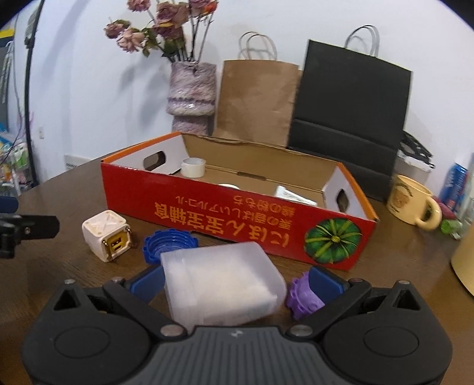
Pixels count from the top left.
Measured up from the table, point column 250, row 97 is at 6.2 in.
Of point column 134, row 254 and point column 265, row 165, point column 134, row 254 is lower.
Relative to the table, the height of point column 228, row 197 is 2.4 in.
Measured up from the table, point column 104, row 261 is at 0.0 in.
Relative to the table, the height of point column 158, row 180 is 2.5 in.
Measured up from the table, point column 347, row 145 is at 3.9 in.
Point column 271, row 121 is 4.2 in above the table.
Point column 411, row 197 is 2.2 in above the table.
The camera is 6.2 in above the table.
